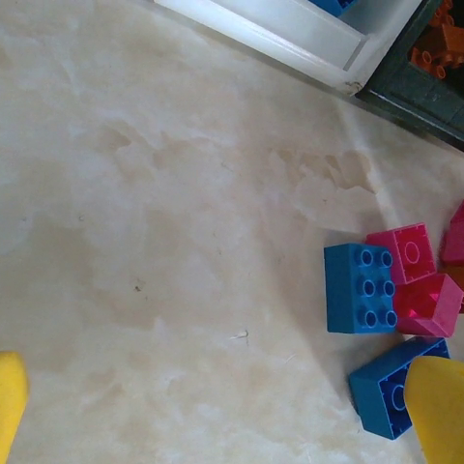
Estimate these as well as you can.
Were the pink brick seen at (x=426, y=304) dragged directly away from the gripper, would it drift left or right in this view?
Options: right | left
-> right
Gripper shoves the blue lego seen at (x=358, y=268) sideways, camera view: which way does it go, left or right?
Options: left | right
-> right
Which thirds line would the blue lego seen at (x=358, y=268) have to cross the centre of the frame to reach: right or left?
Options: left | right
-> left
